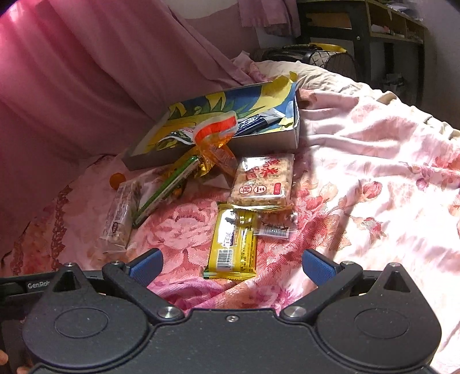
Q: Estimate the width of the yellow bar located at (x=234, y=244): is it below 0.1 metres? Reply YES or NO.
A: YES
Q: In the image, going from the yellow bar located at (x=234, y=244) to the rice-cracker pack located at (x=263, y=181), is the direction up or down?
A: up
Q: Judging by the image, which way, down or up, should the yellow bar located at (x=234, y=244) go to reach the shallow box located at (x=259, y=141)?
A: up
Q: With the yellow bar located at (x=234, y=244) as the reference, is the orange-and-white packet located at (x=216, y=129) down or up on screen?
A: up
